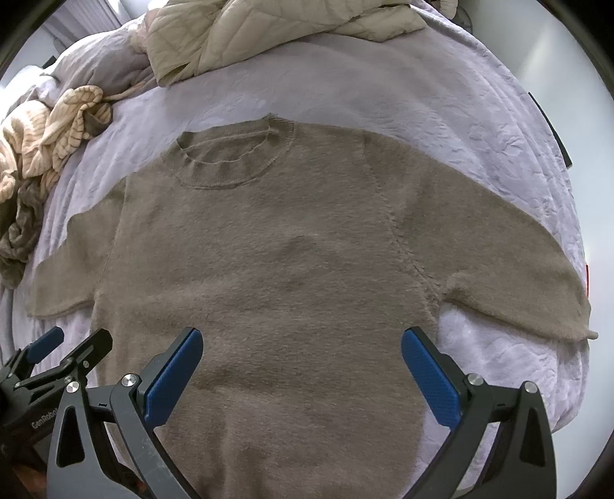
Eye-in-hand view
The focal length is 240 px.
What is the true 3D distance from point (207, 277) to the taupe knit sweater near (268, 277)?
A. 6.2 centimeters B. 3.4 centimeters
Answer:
A
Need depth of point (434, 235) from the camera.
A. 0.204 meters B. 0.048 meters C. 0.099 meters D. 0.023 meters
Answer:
A
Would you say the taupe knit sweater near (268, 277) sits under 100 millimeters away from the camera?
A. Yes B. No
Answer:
B
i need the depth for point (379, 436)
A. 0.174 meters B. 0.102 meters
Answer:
A
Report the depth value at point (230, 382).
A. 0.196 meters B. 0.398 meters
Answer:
A
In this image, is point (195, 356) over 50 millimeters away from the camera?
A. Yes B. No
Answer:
A
